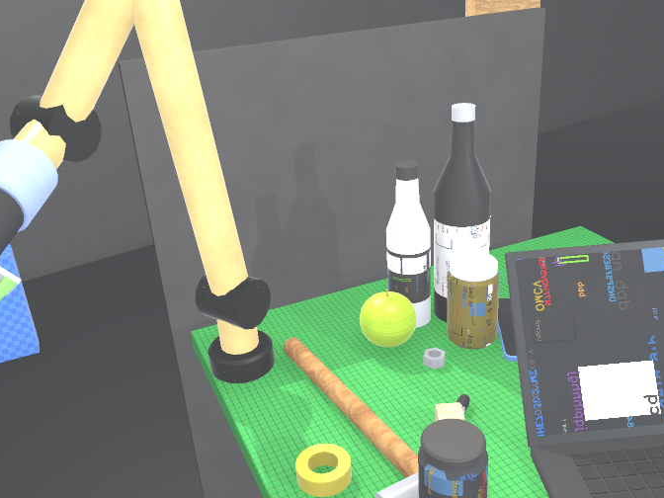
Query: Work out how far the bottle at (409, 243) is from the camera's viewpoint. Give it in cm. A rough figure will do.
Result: 91 cm
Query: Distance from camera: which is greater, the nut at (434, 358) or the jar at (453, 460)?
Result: the nut
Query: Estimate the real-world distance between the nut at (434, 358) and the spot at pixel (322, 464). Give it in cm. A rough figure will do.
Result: 22 cm
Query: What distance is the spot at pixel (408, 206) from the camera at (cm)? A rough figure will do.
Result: 91 cm
